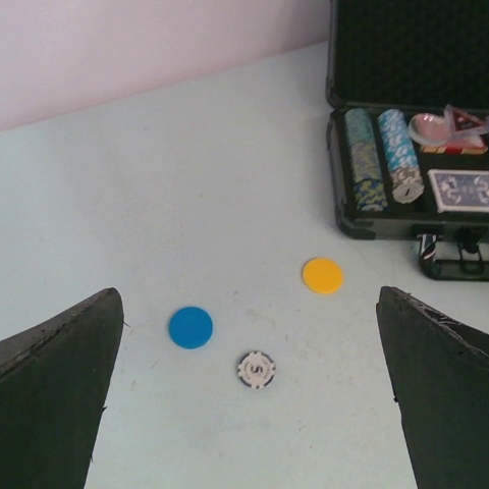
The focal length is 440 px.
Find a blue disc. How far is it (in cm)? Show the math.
Position in the image: (189, 328)
Edges: (169, 328), (212, 328)
Span in pixels = 212 - 169 = 43 px
Actual span: about 4.9 cm
Distance = focal length * actual span / span in pixels = 440 * 4.9 / 43 = 50.1 cm
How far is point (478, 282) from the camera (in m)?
0.556
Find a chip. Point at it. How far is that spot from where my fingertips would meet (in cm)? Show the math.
Where the fingertips would meet: pixel (249, 298), depth: about 14.9 cm
Chip: pixel (256, 367), depth: about 47.6 cm
Ahead = object depth - fingertip depth = 47.6 - 14.9 = 32.7 cm
Right of the fingertips: about 0.4 cm
Down from the fingertips: about 11.4 cm
Straight-line distance = sqrt(ahead^2 + right^2 + down^2) = sqrt(32.7^2 + 0.4^2 + 11.4^2) = 34.6 cm
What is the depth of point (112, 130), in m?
0.670
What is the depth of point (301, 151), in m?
0.667
